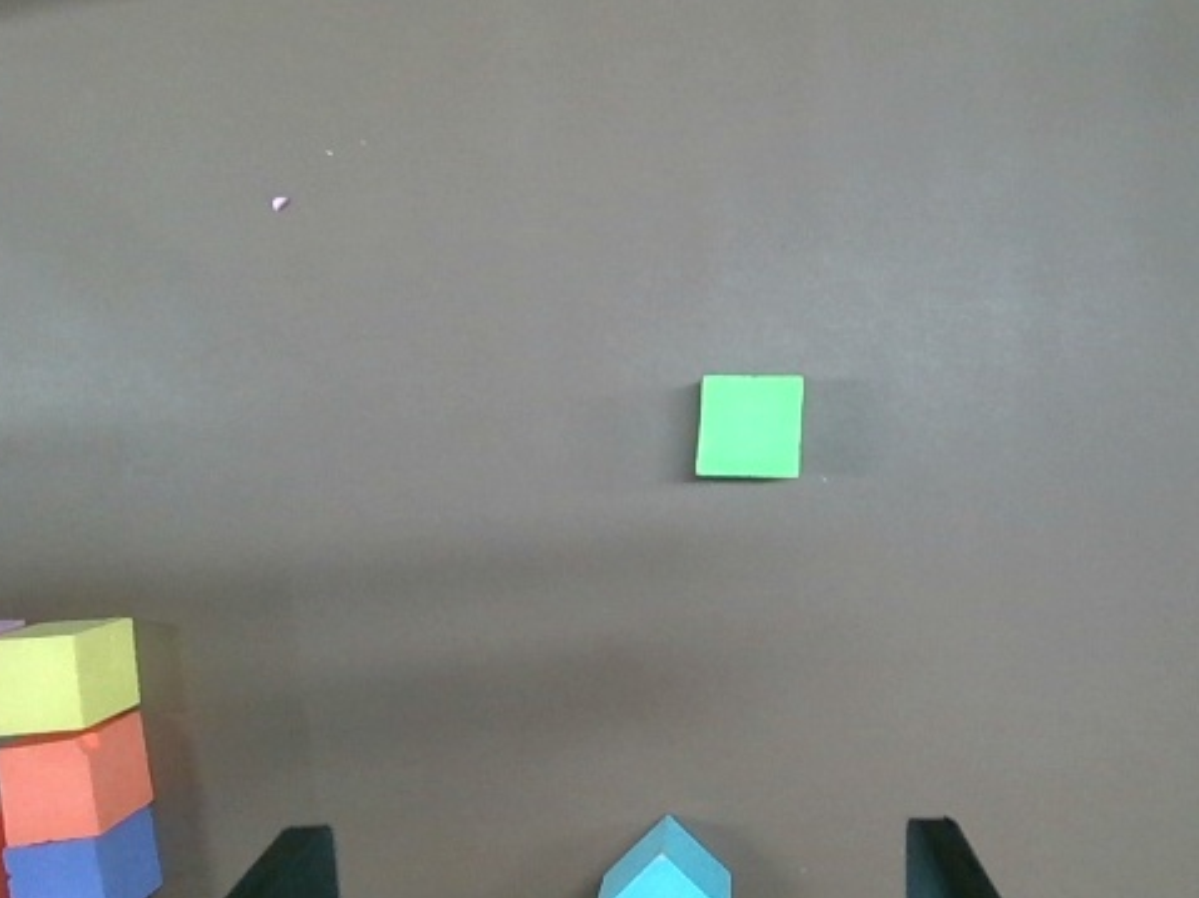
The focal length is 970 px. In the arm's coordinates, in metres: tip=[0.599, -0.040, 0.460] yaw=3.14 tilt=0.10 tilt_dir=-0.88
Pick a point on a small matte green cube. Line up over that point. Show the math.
Small matte green cube: at (747, 408)
Going straight down, the gripper lands at: (710, 543)
Gap right in the image ≈ 0.024 m
Gap up in the image ≈ 0.084 m
Image right, in the arm's axes = (cos(yaw), sin(yaw)) = (cos(3.14), sin(3.14)) = (-1.000, 0.002)
Image up, in the arm's axes = (-sin(yaw), cos(yaw)) = (-0.002, -1.000)
Move = gap right × image right + gap up × image up = 0.024 × (-1.000, 0.002) + 0.084 × (-0.002, -1.000) = (-0.024, -0.084) m
Goal = tip + move = (0.599, -0.040) + (-0.024, -0.084) = (0.575, -0.124) m
Distance to move = √((-0.024)² + (-0.084)²) = 0.087 m
Lined up before the move (within 0.02 m)? 0.087 ≥ 0.02, so no
